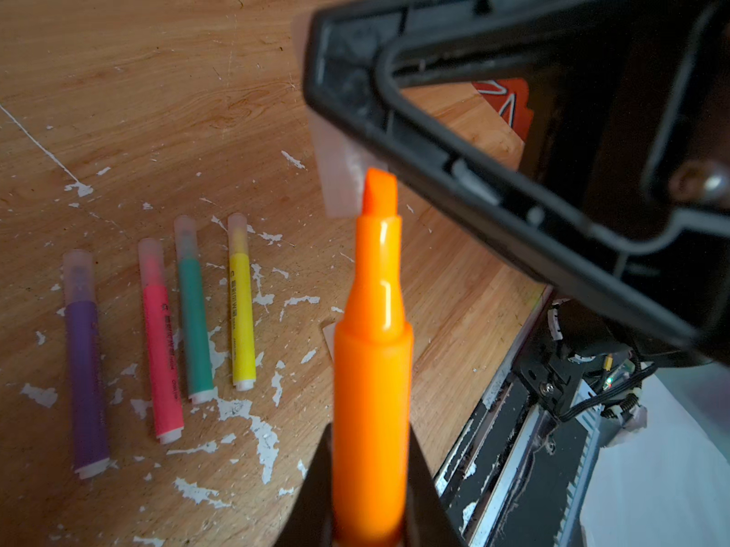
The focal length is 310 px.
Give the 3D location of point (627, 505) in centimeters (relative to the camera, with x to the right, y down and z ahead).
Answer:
(26.4, 21.9, 32.1)

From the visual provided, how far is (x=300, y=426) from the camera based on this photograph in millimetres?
235

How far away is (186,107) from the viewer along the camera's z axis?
293 millimetres

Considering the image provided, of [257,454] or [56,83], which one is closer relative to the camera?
[257,454]

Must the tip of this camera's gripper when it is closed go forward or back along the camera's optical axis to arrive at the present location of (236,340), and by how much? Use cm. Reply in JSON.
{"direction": "forward", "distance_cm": 13.3}

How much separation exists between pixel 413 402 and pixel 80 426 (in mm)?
230

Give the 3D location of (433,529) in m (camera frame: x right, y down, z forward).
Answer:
(0.014, 0.050, 0.066)

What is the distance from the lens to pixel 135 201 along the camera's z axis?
24.6cm

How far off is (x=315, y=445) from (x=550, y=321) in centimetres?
29.2

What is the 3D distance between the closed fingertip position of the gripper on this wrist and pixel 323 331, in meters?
0.173

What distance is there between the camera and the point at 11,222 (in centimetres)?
21.0

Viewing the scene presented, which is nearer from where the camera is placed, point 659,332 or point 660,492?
point 659,332

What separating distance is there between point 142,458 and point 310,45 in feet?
0.794

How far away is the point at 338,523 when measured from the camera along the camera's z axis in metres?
0.065

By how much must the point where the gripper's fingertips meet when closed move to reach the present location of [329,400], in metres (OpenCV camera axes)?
(-0.026, 0.047, 0.154)

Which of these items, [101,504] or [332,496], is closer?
[332,496]

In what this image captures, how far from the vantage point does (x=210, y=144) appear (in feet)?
0.950

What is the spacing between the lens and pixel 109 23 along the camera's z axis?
0.294m

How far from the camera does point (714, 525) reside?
0.357m

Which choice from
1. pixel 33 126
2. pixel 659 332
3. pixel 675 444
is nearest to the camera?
pixel 659 332

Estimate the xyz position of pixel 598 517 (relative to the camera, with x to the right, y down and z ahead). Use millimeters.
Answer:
(223, 218, 304)

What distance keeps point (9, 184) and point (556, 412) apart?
505 mm

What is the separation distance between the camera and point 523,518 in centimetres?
27.5

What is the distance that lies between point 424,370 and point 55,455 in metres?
0.260

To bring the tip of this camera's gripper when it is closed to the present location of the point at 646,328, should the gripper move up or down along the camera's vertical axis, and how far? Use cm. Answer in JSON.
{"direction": "up", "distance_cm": 3.9}

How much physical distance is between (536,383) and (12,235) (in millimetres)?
459

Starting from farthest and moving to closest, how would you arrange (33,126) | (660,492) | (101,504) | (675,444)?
1. (675,444)
2. (660,492)
3. (33,126)
4. (101,504)
